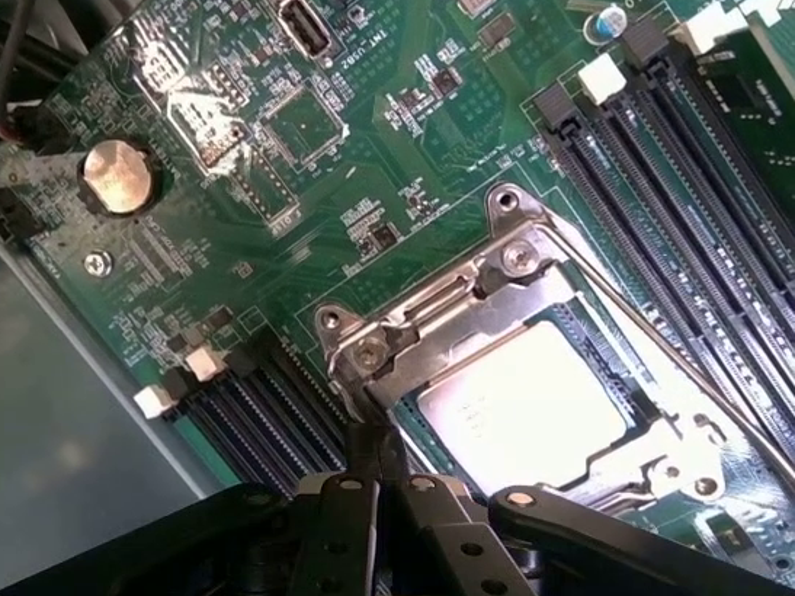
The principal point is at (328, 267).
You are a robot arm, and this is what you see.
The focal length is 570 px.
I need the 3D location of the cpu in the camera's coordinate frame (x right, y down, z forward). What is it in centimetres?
(5.1, 3.5, 14.7)
